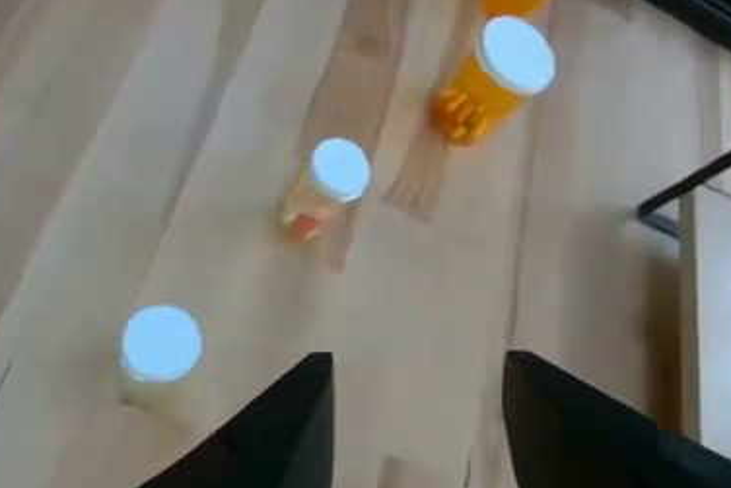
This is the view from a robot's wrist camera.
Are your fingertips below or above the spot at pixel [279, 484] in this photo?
above
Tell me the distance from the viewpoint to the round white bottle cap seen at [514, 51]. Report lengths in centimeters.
33
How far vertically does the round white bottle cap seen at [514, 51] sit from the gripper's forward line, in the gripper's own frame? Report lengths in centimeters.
up: 5
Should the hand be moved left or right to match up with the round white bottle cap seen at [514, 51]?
right
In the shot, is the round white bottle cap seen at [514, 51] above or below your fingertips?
above
